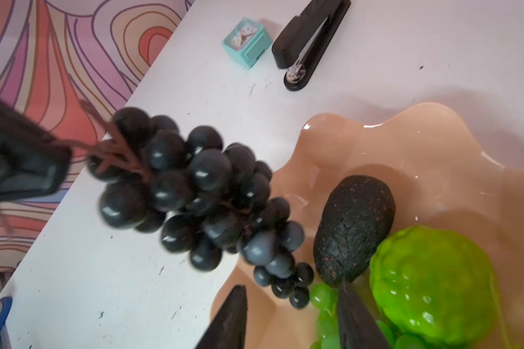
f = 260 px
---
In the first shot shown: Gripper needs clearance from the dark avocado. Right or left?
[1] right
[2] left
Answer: 2
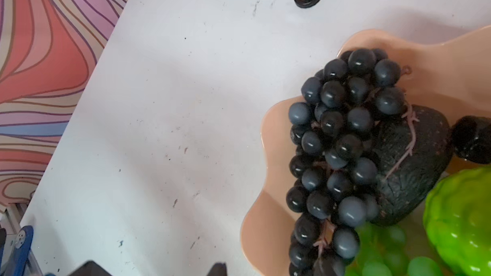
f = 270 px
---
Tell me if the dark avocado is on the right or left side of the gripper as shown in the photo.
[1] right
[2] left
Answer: 1
